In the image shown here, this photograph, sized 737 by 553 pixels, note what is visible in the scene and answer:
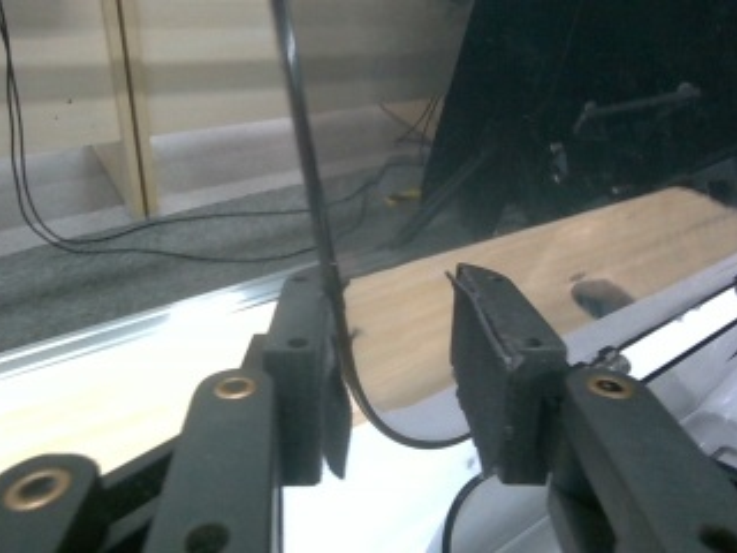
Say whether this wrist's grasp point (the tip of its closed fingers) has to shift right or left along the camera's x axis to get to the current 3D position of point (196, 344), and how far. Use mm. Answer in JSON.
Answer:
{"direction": "left", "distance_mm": 93}

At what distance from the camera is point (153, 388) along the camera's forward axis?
0.753 ft

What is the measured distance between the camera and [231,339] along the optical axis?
25.7 cm

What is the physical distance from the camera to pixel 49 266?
1153 millimetres

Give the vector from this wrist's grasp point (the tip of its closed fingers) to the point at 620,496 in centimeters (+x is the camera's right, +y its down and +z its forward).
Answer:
(2.2, 1.5, -6.1)

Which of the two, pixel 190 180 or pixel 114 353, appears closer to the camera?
pixel 114 353

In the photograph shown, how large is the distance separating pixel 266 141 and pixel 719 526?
1842mm

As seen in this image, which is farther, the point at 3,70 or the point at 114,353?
the point at 3,70

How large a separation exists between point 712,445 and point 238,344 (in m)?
0.233

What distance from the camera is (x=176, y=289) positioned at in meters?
1.180

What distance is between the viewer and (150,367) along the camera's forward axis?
23.9 cm

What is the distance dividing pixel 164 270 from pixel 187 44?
53.3 centimetres

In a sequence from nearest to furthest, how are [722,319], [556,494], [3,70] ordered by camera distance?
[556,494] → [722,319] → [3,70]

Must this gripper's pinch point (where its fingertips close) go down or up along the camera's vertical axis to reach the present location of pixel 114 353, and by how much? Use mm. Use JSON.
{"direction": "down", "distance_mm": 31}

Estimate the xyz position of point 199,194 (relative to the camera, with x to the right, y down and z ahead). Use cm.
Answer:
(-50.8, -24.5, 147.5)

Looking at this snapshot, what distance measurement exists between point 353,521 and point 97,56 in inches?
45.49

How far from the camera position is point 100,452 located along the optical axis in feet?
0.667

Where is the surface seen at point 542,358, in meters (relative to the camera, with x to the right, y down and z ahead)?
(0.024, 0.011, 0.071)

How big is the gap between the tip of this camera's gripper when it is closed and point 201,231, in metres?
1.330

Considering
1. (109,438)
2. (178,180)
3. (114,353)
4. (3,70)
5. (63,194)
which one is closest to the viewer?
(109,438)

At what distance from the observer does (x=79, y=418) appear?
8.48 inches

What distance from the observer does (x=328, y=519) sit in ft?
0.600

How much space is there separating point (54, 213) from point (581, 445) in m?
1.511

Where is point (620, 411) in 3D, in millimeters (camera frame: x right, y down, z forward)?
(31, 17, 63)

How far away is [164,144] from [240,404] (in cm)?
176.5

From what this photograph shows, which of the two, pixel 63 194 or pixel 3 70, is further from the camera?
pixel 63 194

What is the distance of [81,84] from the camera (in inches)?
40.78
